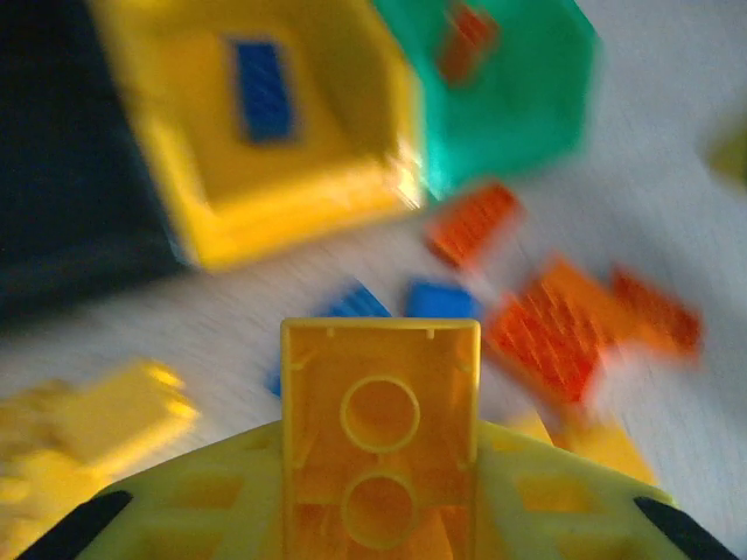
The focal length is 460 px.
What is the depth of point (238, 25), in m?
0.295
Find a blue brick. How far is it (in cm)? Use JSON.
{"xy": [263, 86], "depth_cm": 25.8}
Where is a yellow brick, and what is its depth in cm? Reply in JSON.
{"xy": [114, 420], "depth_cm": 18.0}
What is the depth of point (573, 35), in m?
0.256
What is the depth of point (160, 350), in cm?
22.2
